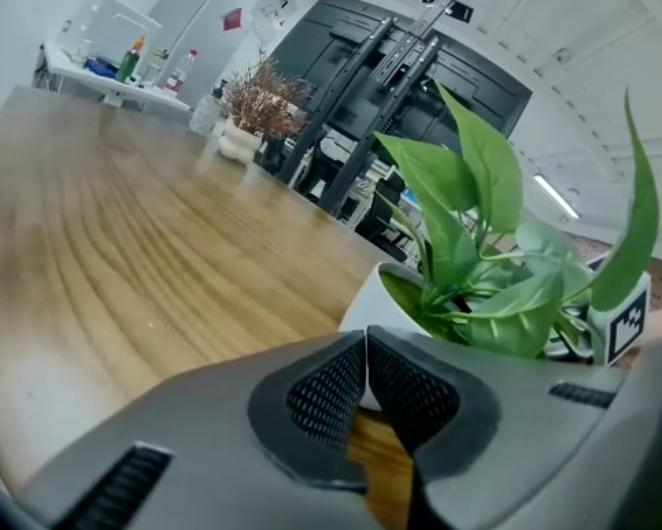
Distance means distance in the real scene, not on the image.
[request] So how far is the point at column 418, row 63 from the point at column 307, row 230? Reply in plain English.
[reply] Roughly 0.720 meters.
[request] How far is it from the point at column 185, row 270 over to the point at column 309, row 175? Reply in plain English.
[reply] approx 1.872 meters
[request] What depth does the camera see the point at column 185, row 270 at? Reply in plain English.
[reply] Close to 0.156 meters.
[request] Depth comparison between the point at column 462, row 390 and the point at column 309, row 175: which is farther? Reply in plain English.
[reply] The point at column 309, row 175, I'd say.
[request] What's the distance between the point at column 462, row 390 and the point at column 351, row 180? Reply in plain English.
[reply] It's about 0.716 meters.
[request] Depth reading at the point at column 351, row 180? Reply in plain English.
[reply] The depth is 0.683 meters.
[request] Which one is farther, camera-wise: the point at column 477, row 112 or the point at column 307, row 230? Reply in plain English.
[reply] The point at column 477, row 112, it's more distant.
